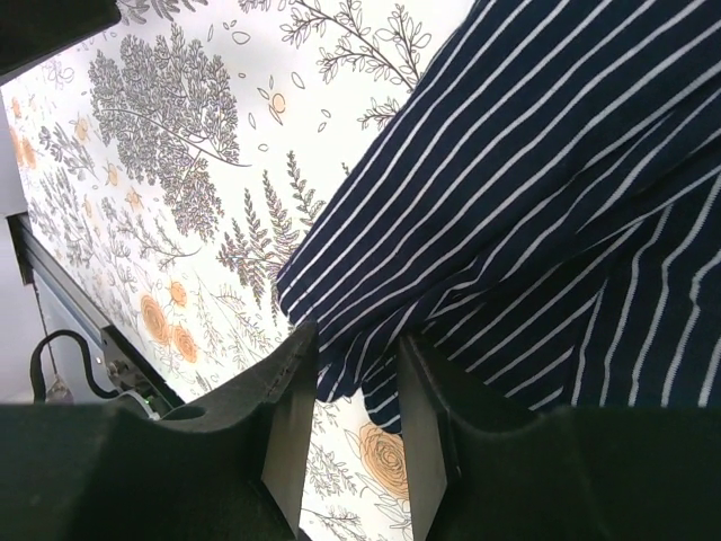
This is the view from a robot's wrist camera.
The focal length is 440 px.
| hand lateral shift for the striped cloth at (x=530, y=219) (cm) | right 4 |
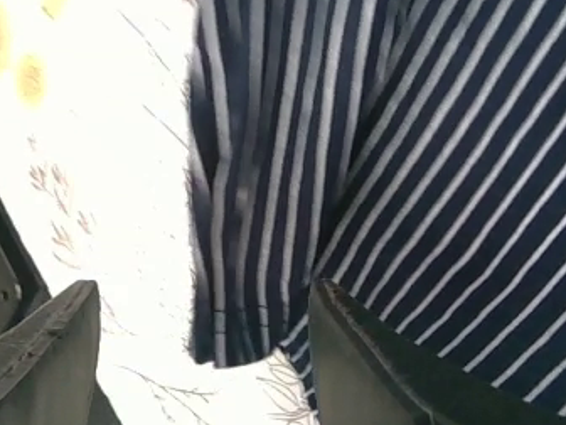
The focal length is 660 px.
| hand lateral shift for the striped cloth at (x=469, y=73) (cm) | right 6 |
